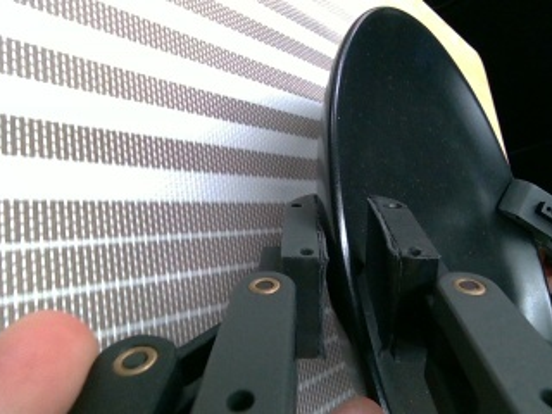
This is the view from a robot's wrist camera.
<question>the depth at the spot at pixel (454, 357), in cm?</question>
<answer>Around 6.6 cm.</answer>
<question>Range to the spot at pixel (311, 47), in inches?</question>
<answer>I'd estimate 8.4 in.</answer>
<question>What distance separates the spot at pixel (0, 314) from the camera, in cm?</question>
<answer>The camera is 9.5 cm from the spot at pixel (0, 314).</answer>
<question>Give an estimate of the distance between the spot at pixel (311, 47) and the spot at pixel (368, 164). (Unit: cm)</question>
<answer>My estimate is 8.6 cm.</answer>
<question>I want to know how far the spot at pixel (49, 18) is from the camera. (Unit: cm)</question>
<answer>I'd say 11.7 cm.</answer>
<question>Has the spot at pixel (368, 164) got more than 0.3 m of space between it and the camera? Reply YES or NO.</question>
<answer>NO</answer>
